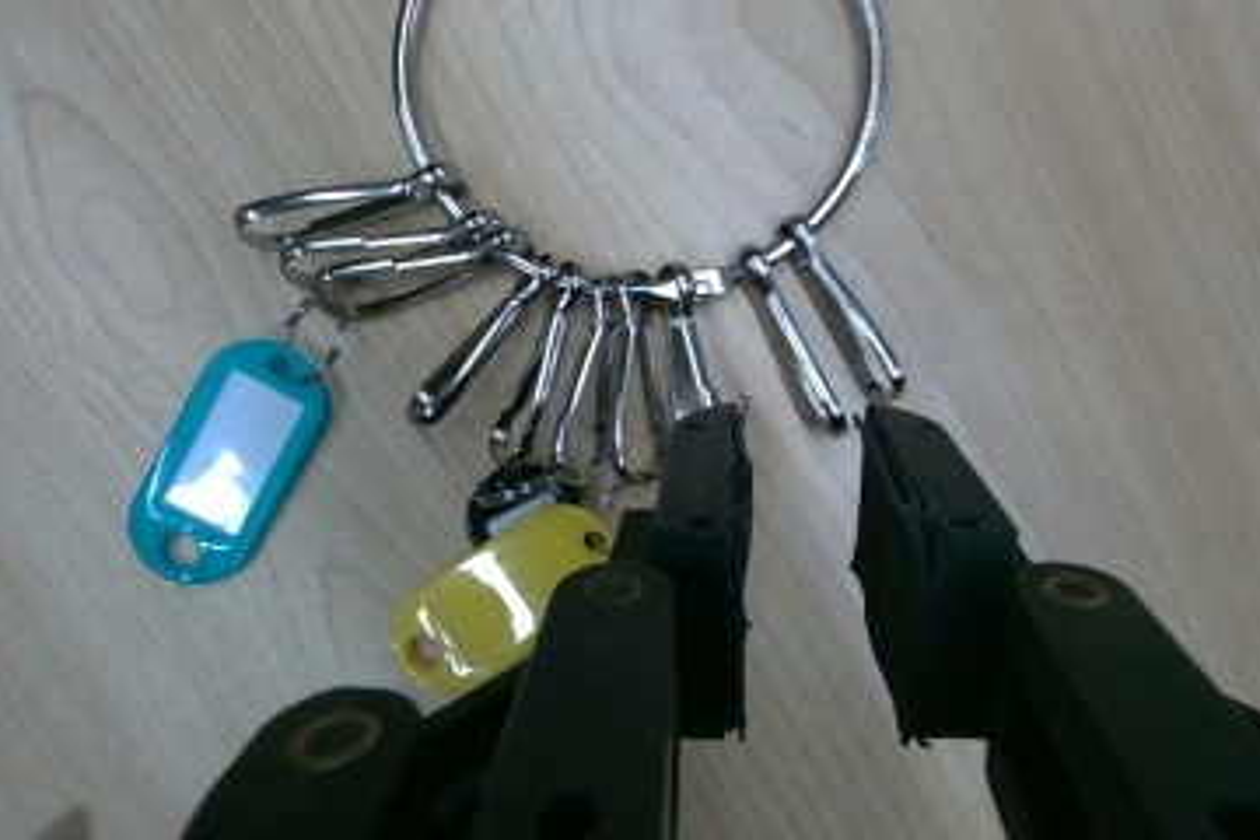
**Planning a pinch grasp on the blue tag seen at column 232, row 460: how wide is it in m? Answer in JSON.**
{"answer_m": 0.022}

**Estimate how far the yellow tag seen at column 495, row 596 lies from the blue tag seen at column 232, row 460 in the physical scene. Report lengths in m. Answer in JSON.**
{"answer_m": 0.052}

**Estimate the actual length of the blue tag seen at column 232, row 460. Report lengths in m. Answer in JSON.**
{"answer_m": 0.047}

